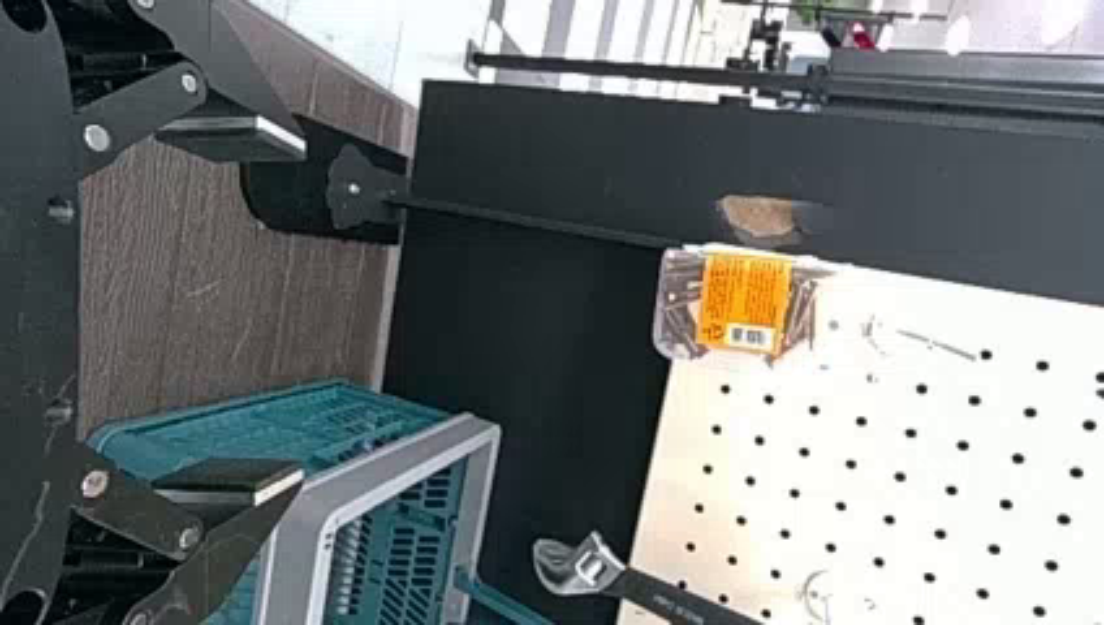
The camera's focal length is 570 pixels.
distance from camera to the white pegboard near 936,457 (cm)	35
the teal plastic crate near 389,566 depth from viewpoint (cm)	46
